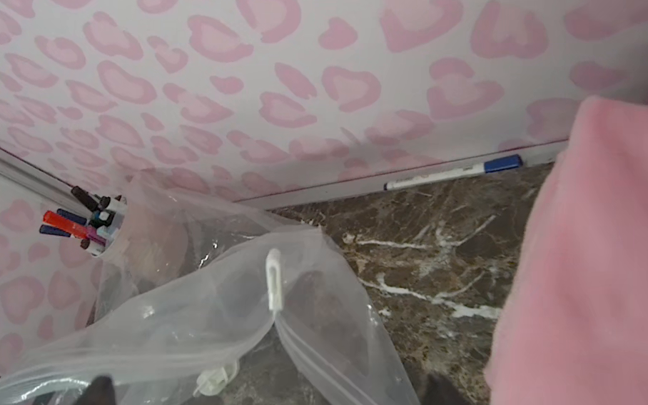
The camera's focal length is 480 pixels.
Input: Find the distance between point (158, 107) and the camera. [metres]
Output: about 0.556 m
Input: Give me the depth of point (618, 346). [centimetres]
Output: about 26.5 cm
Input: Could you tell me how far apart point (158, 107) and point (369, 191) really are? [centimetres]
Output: about 26.9 cm
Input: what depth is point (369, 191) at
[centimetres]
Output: about 56.5 cm
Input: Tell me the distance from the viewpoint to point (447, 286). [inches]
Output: about 18.3 in
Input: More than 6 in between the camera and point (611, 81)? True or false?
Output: true
